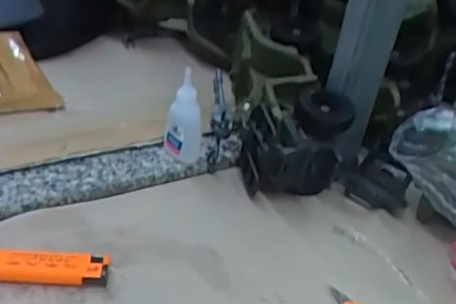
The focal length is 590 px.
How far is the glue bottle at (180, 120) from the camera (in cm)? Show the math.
Opposite edges: (186, 67), (185, 163)
Actual size ≈ 8.1 cm
Apparent size = √((186 − 185)² + (163 − 67)²) = 96 px
Distance = focal length × actual size ÷ apparent size = 590 × 8.1 ÷ 96 = 49.8 cm
